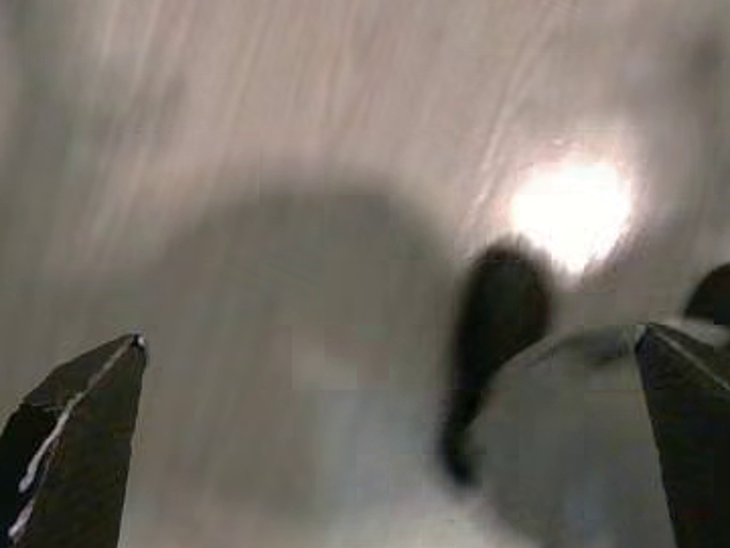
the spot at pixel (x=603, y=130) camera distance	0.616 m
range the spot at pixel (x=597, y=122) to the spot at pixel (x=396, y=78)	0.154 m
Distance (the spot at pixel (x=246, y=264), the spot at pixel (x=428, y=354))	0.156 m
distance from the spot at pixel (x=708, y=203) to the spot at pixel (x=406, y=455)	0.302 m
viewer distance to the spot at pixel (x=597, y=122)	0.614 m
